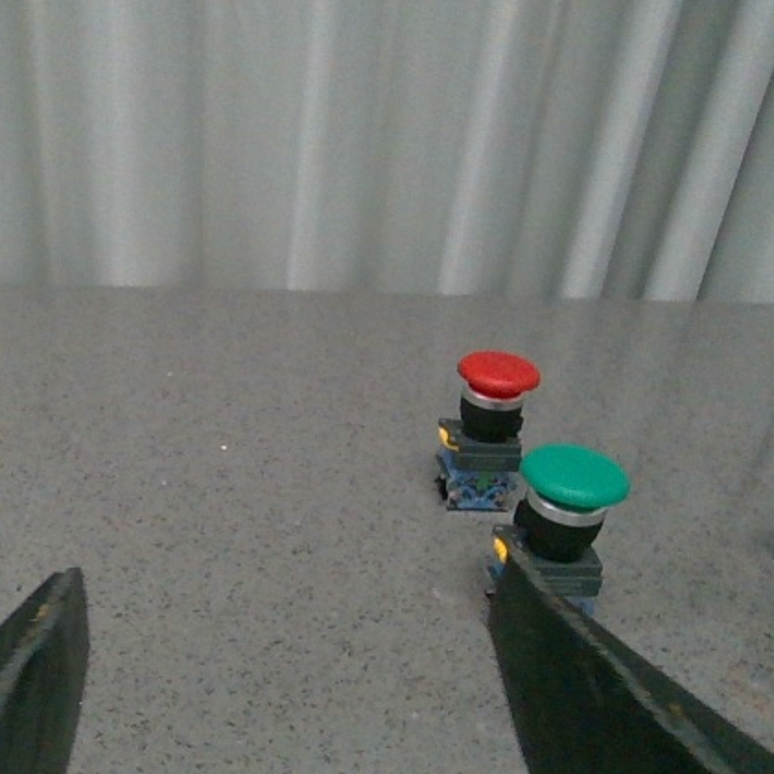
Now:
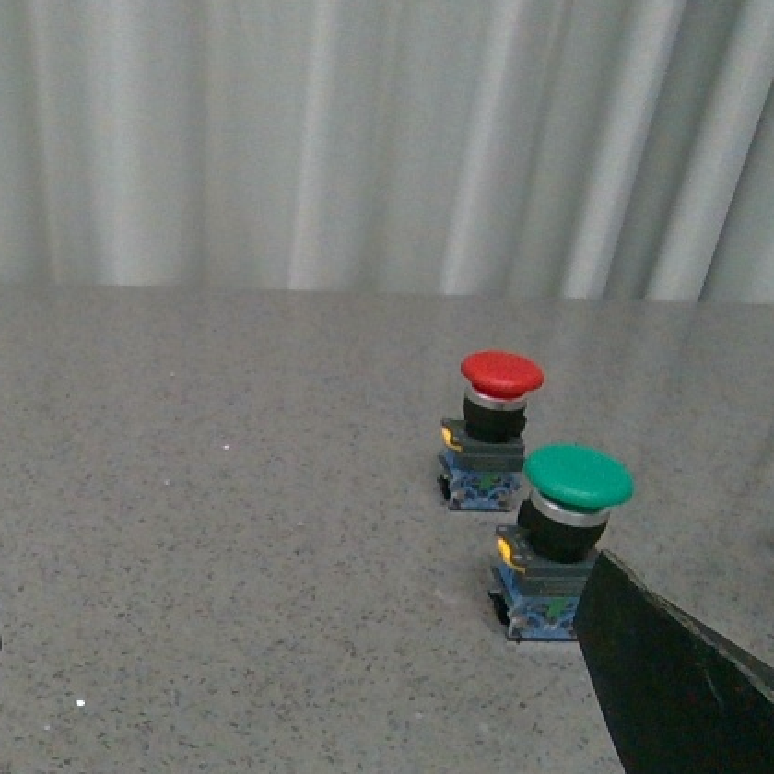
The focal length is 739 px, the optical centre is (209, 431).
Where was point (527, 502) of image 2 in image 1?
[524, 501]
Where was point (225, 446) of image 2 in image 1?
[223, 447]
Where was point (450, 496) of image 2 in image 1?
[447, 496]
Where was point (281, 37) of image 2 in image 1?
[278, 38]
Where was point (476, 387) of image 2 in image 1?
[473, 388]
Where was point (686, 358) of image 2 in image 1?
[683, 358]
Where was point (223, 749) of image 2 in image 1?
[220, 748]
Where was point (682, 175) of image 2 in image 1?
[680, 176]
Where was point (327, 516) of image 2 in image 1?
[324, 516]
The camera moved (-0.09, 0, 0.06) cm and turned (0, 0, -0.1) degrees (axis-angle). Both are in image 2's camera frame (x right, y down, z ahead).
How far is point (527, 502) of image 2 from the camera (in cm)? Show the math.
Match in image 1: (524, 501)
Lens distortion: small
Without the rotation = (524, 501) rotated by (0, 0, 0.1) degrees = (524, 502)
Parallax in x = 524 - 527 = -3 px, too small to triangulate
Depth ≈ 28.7 cm
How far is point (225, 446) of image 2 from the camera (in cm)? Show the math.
Match in image 1: (223, 447)
Lens distortion: small
Without the rotation = (223, 447) rotated by (0, 0, 0.1) degrees = (223, 447)
Parallax in x = 223 - 225 = -2 px, too small to triangulate
Depth ≈ 43.3 cm
